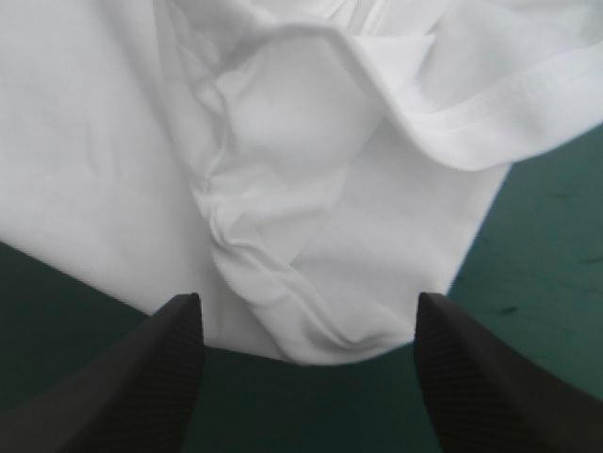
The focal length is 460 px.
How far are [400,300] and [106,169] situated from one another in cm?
11.0

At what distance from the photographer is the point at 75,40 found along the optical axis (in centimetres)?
15.9

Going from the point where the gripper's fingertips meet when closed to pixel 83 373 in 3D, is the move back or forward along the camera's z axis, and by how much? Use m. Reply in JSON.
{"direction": "back", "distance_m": 0.040}

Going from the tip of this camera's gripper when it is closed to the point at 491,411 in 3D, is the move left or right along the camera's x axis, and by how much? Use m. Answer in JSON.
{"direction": "right", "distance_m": 0.030}

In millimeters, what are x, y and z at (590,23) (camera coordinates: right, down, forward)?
(89, -56, 145)

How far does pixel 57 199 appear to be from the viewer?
0.165 meters

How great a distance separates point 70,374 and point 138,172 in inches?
3.15

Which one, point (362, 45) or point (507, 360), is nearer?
point (507, 360)

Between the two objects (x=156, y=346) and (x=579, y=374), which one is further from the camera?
(x=579, y=374)

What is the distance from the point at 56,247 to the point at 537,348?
0.168 meters

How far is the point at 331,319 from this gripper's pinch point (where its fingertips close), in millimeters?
34

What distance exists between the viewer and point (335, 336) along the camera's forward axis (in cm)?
15.5

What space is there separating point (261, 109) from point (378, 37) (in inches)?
1.72

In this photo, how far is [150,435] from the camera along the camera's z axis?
87 millimetres

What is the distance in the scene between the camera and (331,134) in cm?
15.1

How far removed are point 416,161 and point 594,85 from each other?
5.6 cm

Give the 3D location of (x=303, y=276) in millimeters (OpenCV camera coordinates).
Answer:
(1, 25, 158)

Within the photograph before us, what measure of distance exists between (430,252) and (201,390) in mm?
95

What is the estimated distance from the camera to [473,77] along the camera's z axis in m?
0.148

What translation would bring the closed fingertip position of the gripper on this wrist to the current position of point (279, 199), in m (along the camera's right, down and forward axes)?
(-0.008, -0.034, 0.032)

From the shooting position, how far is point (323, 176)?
0.507 feet

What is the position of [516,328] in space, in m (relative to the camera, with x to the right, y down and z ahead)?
(0.072, 0.042, 0.157)

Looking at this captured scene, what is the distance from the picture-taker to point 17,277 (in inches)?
6.73

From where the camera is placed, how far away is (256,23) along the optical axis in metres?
0.149

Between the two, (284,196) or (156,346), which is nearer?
(156,346)
